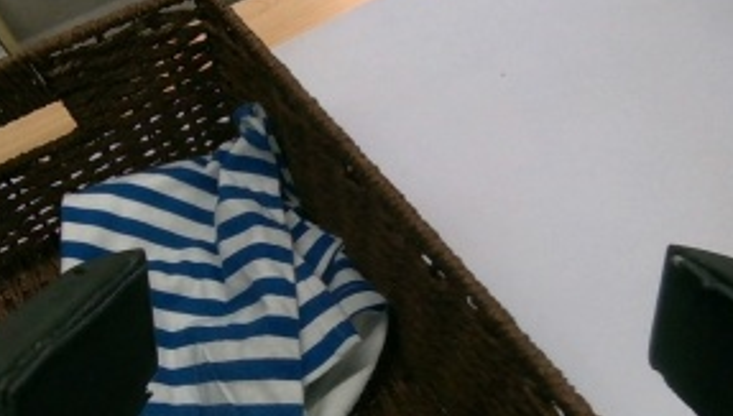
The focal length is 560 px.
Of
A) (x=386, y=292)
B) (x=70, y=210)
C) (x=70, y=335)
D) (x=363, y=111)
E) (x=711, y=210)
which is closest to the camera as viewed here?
(x=70, y=335)

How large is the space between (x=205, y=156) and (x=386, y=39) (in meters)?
0.186

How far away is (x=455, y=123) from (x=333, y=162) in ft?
0.568

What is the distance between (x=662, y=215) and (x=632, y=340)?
0.284 ft

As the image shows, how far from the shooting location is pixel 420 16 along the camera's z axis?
17.53 inches

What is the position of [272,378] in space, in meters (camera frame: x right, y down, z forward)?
(-0.039, 0.070, 0.222)

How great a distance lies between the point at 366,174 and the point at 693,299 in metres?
0.130

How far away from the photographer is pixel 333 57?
42.1cm

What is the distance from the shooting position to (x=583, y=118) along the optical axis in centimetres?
37.8

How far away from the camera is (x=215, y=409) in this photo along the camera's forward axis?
0.228 meters

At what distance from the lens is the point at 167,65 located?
0.942 feet

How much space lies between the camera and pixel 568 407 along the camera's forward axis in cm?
15.2

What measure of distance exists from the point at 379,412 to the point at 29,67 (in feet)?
0.745

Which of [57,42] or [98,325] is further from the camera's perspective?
[57,42]

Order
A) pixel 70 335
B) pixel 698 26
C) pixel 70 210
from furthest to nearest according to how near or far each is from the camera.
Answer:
pixel 698 26, pixel 70 210, pixel 70 335

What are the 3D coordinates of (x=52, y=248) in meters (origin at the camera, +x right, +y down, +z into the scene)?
(-0.183, 0.024, 0.314)

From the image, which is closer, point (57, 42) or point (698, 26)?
point (57, 42)

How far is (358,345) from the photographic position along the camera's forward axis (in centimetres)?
24.6

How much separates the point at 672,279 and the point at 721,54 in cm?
40.2

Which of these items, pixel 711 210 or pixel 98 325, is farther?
pixel 711 210

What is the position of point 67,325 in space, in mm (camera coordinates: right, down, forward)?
(-37, 15, 67)

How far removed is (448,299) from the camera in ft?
0.617

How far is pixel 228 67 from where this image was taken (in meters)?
0.289
